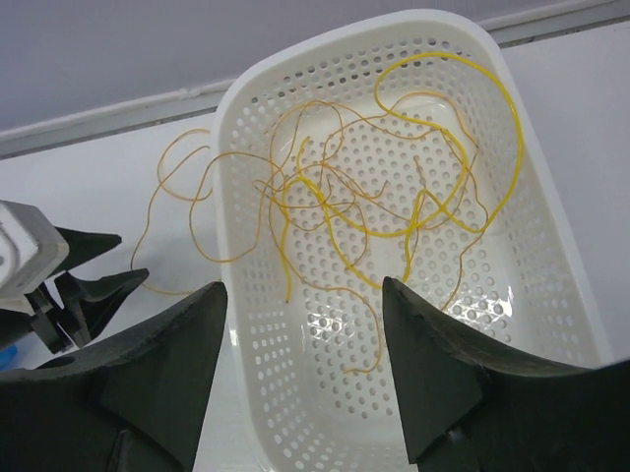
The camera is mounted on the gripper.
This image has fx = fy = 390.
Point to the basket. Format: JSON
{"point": [434, 18]}

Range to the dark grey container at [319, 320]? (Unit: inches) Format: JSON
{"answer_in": null}

